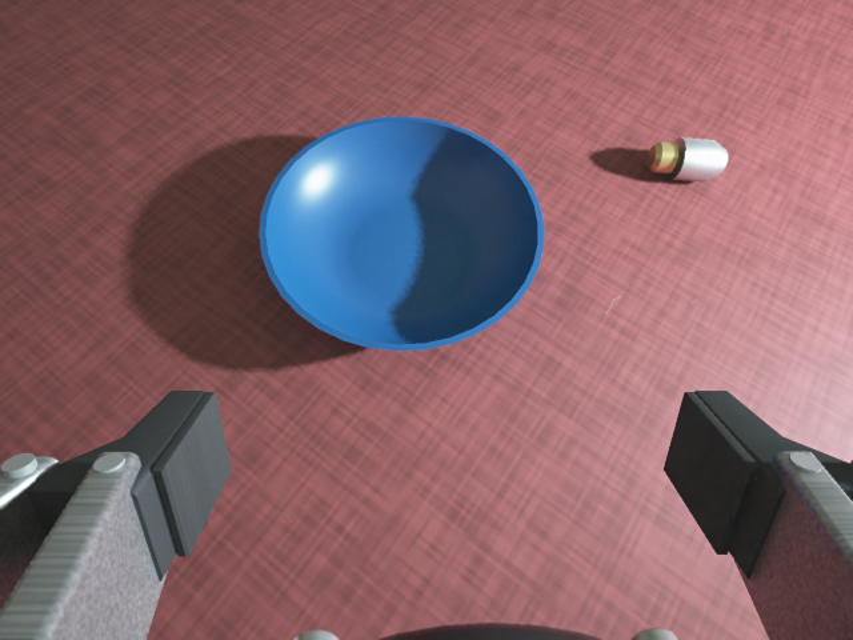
vertical aim offset for the plug, gripper frame - 1.4 inches up.
the spot at pixel (497, 583) alignment move from the gripper axis - 0.9 inches to the right, 4.3 inches down.
the bowl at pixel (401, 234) horizontal side vs hand - Left.
claw tip to the spot at pixel (547, 59) distance - 12.2 inches.
gap fingertips the spot at pixel (692, 171) - 9.6 inches.
the plug left-right offset relative to the gripper - 5.6 inches to the right.
forward fingertip travel left to the bowl - 6.6 inches.
end effector to the plug axial - 7.6 inches.
